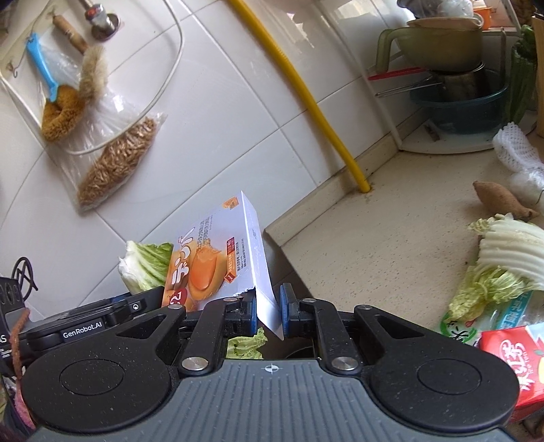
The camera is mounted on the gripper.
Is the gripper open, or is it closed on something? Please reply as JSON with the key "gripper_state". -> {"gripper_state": "closed on something"}
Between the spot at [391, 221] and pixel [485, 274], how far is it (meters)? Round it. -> 0.18m
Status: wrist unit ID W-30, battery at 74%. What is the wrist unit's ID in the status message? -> It is W-30.
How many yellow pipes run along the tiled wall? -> There is one yellow pipe along the wall.
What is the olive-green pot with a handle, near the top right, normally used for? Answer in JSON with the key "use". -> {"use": "cooking food"}
